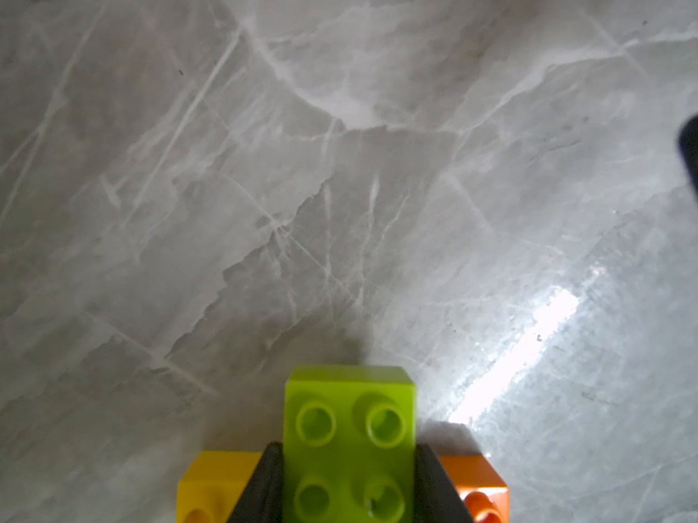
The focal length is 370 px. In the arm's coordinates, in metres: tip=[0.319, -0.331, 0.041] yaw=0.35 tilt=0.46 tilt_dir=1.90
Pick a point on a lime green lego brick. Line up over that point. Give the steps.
Lime green lego brick: pixel (350, 406)
Where the gripper would land: (346, 467)
Offset right in the picture ≈ 0.001 m
Offset up in the picture ≈ 0.019 m
Picture right, in the arm's axes = (cos(yaw), sin(yaw)) = (cos(0.35), sin(0.35)) = (0.939, 0.343)
Picture up, in the arm's axes = (-sin(yaw), cos(yaw)) = (-0.343, 0.939)
Move = offset right · picture right + offset up · picture up = 0.001 · (0.939, 0.343) + 0.019 · (-0.343, 0.939) = (-0.006, 0.018) m
Target = tip + move = (0.319, -0.331) + (-0.006, 0.018) = (0.313, -0.313) m
Length of the move = √((-0.006)² + 0.018²) = 0.019 m
Lined up before the move (within 0.02 m)? 0.019 < 0.02, so yes
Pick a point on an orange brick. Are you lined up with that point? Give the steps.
Orange brick: pixel (482, 489)
Where the gripper would land: (346, 467)
Offset right in the picture ≈ 0.040 m
Offset up in the picture ≈ -0.013 m
Picture right, in the arm's axes = (cos(yaw), sin(yaw)) = (cos(0.35), sin(0.35)) = (0.939, 0.343)
Picture up, in the arm's axes = (-sin(yaw), cos(yaw)) = (-0.343, 0.939)
Move = offset right · picture right + offset up · picture up = 0.040 · (0.939, 0.343) + (-0.013) · (-0.343, 0.939) = (0.042, 0.002) m
Target = tip + move = (0.319, -0.331) + (0.042, 0.002) = (0.361, -0.329) m
Length of the move = √(0.042² + 0.002²) = 0.042 m
Lined up (within 0.02 m)? 0.042 ≥ 0.02, so no
